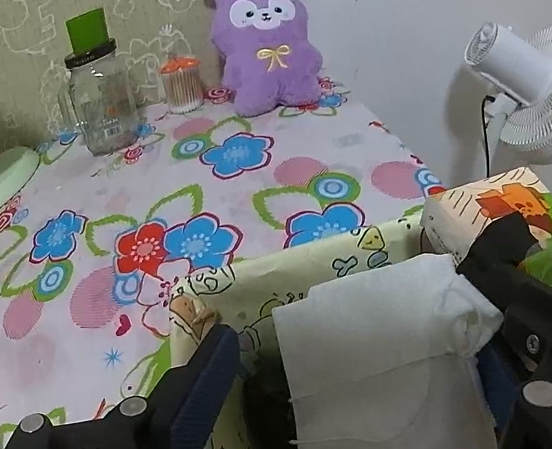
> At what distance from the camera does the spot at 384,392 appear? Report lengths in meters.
It's about 0.105 meters away.
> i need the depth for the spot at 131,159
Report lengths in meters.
0.455 meters.
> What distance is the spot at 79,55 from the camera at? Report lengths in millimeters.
That's 398 millimeters.
